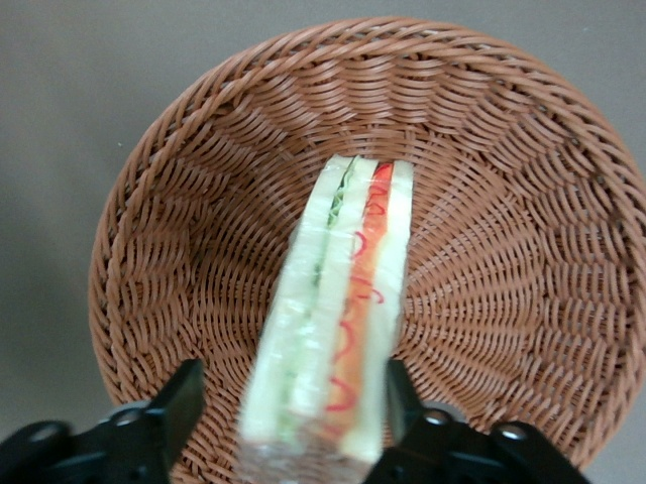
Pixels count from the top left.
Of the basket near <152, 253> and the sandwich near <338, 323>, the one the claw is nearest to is the sandwich.
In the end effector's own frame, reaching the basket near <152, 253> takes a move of 0.082 m to the left, 0.040 m up and 0.057 m forward.
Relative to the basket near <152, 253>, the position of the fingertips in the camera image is lower.
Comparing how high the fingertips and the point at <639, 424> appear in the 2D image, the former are higher.
